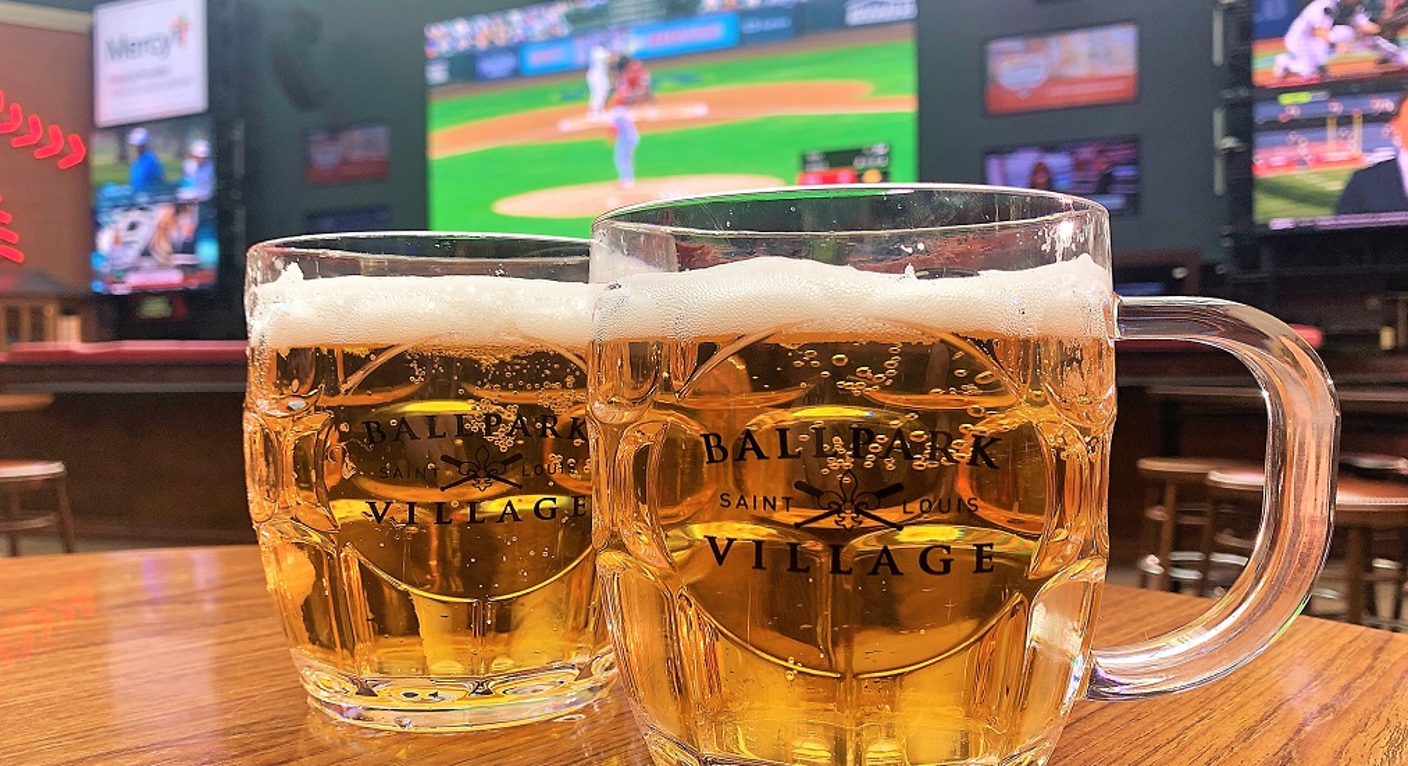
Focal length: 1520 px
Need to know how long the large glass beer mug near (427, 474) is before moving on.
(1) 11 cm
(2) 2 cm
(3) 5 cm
(1) 11 cm
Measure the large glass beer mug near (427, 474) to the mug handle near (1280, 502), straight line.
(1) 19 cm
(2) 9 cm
(1) 19 cm
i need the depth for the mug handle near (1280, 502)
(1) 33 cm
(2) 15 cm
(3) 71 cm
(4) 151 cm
(1) 33 cm
